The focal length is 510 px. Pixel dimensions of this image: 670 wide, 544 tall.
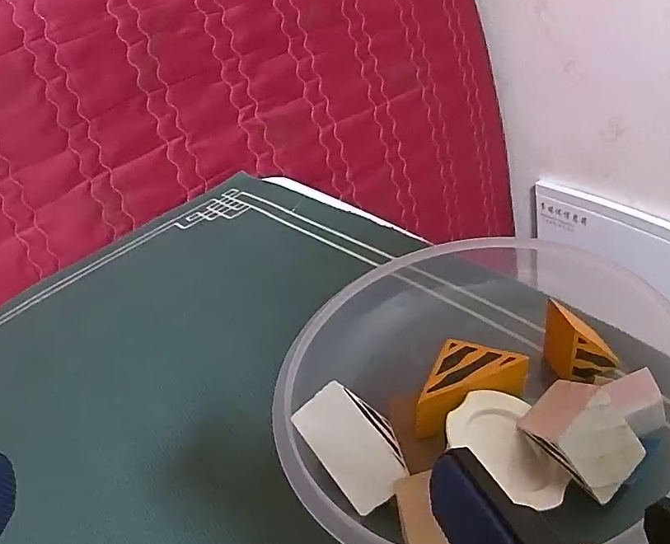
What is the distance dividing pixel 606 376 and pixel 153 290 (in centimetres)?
36.2

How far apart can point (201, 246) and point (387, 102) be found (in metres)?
0.385

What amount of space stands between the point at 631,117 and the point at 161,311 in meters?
0.738

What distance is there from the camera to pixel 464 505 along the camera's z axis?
9.3 cm

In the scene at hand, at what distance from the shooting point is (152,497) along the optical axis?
0.242 metres

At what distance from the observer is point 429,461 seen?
0.214m

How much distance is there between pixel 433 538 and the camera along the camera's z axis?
0.171 meters

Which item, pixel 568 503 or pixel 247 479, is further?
pixel 247 479

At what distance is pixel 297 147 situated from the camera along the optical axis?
65.2 cm

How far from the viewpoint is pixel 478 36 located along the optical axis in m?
0.795

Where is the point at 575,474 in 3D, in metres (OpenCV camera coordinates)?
(0.101, 0.077, 0.177)

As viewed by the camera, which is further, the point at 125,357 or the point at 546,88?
the point at 546,88

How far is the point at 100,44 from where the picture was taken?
47.3 cm

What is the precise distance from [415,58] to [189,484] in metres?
0.677

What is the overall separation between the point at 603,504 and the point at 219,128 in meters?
0.549

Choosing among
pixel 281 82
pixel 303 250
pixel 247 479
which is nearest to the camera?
pixel 247 479

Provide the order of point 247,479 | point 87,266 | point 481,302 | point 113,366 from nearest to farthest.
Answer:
point 247,479, point 481,302, point 113,366, point 87,266

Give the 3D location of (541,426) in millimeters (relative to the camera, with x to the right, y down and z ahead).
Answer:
(86, 60, 189)

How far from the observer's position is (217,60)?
1.835ft

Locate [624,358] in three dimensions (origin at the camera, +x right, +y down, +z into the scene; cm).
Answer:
(17.0, 4.5, 25.7)

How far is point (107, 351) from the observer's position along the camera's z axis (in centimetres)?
36.3

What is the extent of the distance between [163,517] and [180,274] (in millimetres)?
250

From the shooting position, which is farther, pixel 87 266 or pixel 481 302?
pixel 87 266
